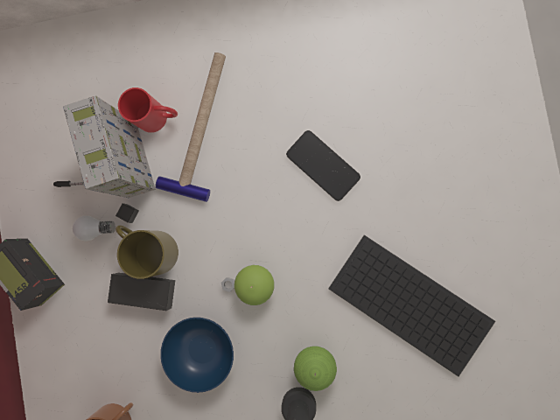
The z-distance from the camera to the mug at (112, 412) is 99.7 centimetres.
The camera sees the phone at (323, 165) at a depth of 102.9 centimetres.
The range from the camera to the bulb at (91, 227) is 101.8 centimetres.
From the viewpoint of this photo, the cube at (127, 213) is 103.0 centimetres away.
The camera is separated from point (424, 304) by 99.3 centimetres.
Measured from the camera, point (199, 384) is 99.9 centimetres away.
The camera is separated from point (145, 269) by 104.7 centimetres.
